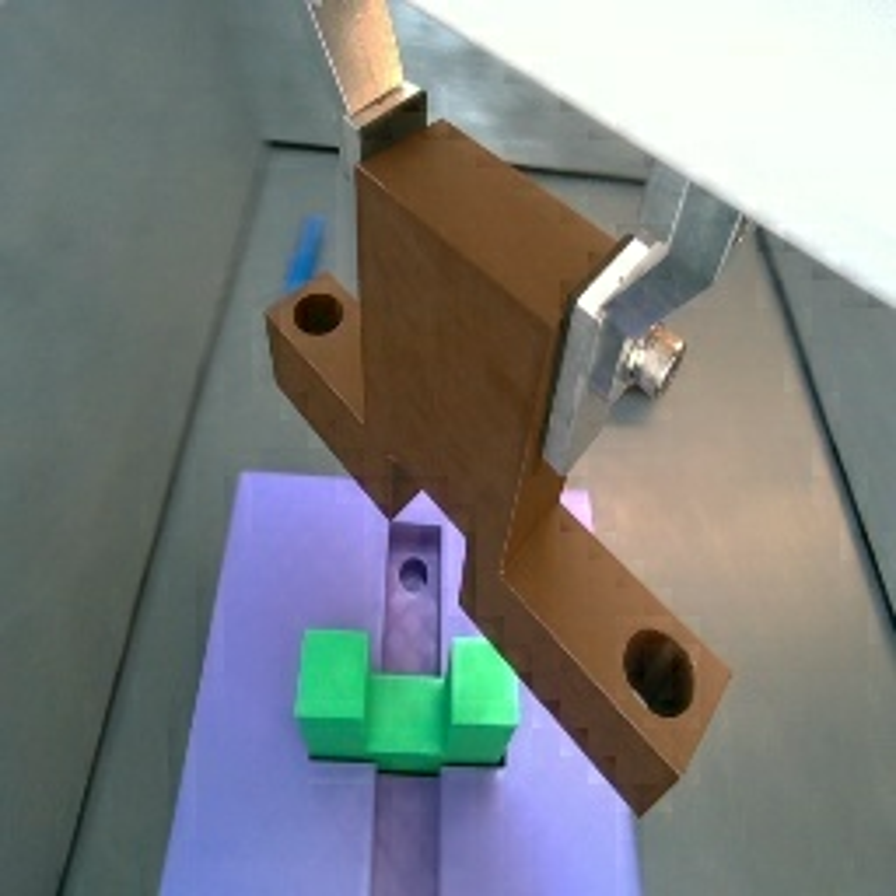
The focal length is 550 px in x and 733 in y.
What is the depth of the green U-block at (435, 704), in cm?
24.8
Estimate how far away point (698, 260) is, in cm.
9.6
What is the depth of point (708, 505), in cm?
43.2
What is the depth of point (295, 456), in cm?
42.9
